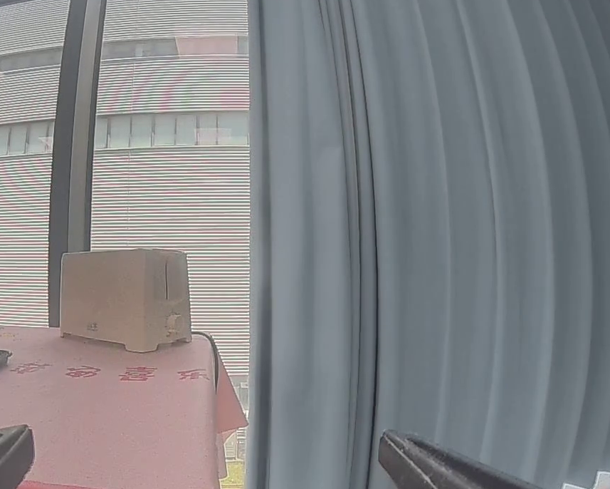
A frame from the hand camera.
Find how much deeper the point at 207,34 is than the point at 279,309 in this image. -> Approximately 21.2 centimeters.
distance camera the point at 165,214 -> Approximately 103.8 centimeters.
What's the depth of the point at 226,305 in this frame? -> Approximately 106.0 centimeters.
how far the point at 226,305 from the point at 207,34 -> Approximately 87.6 centimeters.
depth check: the point at 255,422 vs the point at 501,162, which is farther -> The point at 501,162.
The point at 53,133 — depth? -> Approximately 98.4 centimeters.
If I drew a straight line from the point at 279,309 to the point at 165,214, how long would it be? -> Approximately 45.1 centimeters.
